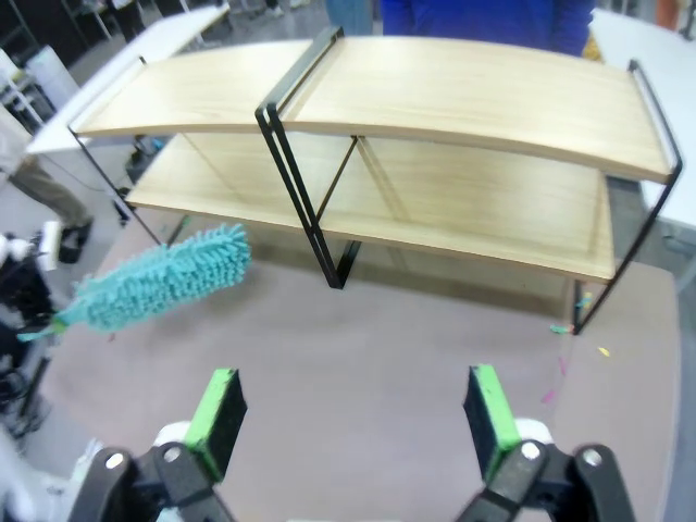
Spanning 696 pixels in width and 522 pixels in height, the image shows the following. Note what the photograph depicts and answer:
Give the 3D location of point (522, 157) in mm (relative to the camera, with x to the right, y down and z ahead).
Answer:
(262, -167, 537)

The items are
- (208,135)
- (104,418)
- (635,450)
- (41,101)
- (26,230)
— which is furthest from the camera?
(41,101)

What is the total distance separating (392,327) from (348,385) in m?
0.113

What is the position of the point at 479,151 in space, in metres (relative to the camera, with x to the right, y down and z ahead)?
(0.199, -0.177, 0.558)

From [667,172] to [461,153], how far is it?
334 millimetres

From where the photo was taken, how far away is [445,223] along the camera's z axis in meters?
0.495

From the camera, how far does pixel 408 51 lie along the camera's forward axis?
411mm

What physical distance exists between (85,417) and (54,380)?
0.489 ft

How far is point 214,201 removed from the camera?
23.67 inches

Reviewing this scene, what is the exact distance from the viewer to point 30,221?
260.9 centimetres

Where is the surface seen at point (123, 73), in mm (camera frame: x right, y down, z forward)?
(-417, -360, 578)

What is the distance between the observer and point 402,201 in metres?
0.529

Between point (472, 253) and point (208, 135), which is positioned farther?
point (208, 135)

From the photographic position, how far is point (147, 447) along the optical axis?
22.18 inches

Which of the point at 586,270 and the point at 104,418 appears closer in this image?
the point at 586,270

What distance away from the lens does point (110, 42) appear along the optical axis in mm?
4424

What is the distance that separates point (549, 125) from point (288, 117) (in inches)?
10.00

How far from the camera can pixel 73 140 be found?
1.238 meters

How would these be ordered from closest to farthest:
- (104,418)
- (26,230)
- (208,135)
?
(104,418), (208,135), (26,230)

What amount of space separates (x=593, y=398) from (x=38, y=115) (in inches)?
226.97

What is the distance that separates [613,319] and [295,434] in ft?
1.752

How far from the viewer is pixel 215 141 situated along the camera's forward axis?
0.698 m
